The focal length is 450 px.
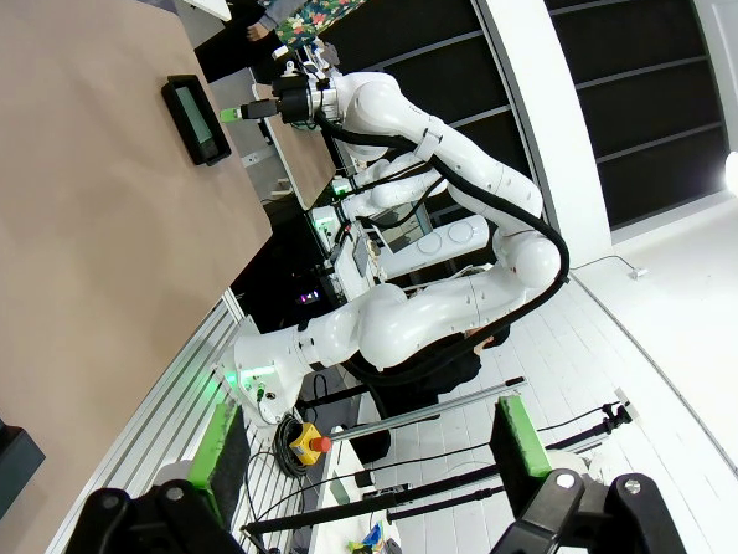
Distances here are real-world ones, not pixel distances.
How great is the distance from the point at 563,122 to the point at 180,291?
14.648 feet

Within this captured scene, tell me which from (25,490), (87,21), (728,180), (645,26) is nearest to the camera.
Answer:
(25,490)

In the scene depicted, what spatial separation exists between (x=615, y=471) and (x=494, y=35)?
396.9 cm

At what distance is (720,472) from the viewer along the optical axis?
183.7 centimetres

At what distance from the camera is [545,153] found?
13.868ft

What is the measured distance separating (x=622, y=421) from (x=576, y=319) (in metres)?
3.611

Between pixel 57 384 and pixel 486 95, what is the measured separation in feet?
15.387

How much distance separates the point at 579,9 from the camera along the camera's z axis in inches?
151.58

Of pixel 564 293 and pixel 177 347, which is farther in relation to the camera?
pixel 564 293

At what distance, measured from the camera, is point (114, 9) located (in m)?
0.596

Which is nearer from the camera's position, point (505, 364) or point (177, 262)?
point (177, 262)

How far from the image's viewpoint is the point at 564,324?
3865mm

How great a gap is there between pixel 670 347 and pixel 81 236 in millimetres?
3709

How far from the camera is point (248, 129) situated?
3392mm

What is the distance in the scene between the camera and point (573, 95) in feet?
13.145

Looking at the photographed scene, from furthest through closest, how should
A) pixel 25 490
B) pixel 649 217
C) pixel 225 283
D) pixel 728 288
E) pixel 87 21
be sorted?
1. pixel 649 217
2. pixel 728 288
3. pixel 225 283
4. pixel 87 21
5. pixel 25 490

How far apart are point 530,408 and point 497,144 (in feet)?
9.020

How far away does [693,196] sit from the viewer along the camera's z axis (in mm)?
4578

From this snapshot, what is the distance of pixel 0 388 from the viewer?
27.2 cm

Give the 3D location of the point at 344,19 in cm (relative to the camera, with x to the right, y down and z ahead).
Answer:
(-25.6, -261.8, 405.3)

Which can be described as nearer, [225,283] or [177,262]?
[177,262]

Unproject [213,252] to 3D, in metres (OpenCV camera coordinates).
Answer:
(-0.267, -0.042, 0.741)

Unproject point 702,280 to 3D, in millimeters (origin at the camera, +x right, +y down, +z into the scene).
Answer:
(3124, 16, 3393)
